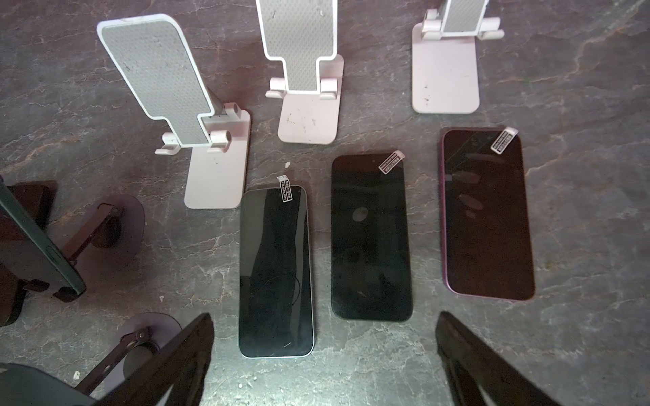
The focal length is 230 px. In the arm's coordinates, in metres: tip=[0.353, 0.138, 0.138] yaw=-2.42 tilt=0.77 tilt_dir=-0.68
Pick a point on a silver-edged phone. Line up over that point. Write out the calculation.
Silver-edged phone: at (276, 271)
Where the gripper would land: (339, 296)
Gap right in the image ≈ -0.059 m
Gap up in the image ≈ 0.022 m
Image right, in the arm's axes = (cos(yaw), sin(yaw)) = (cos(-2.42), sin(-2.42)) = (-0.751, -0.661)
Image up, in the arm's axes = (-sin(yaw), cos(yaw)) = (0.661, -0.751)
Move = gap right × image right + gap up × image up = -0.059 × (-0.751, -0.661) + 0.022 × (0.661, -0.751) = (0.059, 0.022) m
Target = tip + move = (0.353, 0.138) + (0.059, 0.022) = (0.412, 0.160) m
Distance to move = √(0.059² + 0.022²) = 0.063 m
Lined up to begin with (within 0.02 m)? 0.063 ≥ 0.02, so no
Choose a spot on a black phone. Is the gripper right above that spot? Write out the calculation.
Black phone: at (371, 239)
Where the gripper would land: (339, 296)
Gap right in the image ≈ 0.032 m
Gap up in the image ≈ 0.048 m
Image right, in the arm's axes = (cos(yaw), sin(yaw)) = (cos(-2.42), sin(-2.42)) = (-0.751, -0.661)
Image up, in the arm's axes = (-sin(yaw), cos(yaw)) = (0.661, -0.751)
Move = gap right × image right + gap up × image up = 0.032 × (-0.751, -0.661) + 0.048 × (0.661, -0.751) = (0.008, -0.057) m
Target = tip + move = (0.353, 0.138) + (0.008, -0.057) = (0.361, 0.081) m
Distance to move = √(0.008² + (-0.057)²) = 0.058 m
Lined up (within 0.02 m)? 0.058 ≥ 0.02, so no
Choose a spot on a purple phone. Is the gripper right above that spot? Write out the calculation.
Purple phone: at (486, 214)
Where the gripper would land: (339, 296)
Gap right in the image ≈ 0.136 m
Gap up in the image ≈ 0.067 m
Image right, in the arm's axes = (cos(yaw), sin(yaw)) = (cos(-2.42), sin(-2.42)) = (-0.751, -0.661)
Image up, in the arm's axes = (-sin(yaw), cos(yaw)) = (0.661, -0.751)
Move = gap right × image right + gap up × image up = 0.136 × (-0.751, -0.661) + 0.067 × (0.661, -0.751) = (-0.058, -0.140) m
Target = tip + move = (0.353, 0.138) + (-0.058, -0.140) = (0.295, -0.002) m
Distance to move = √((-0.058)² + (-0.140)²) = 0.152 m
Lined up (within 0.02 m)? 0.152 ≥ 0.02, so no
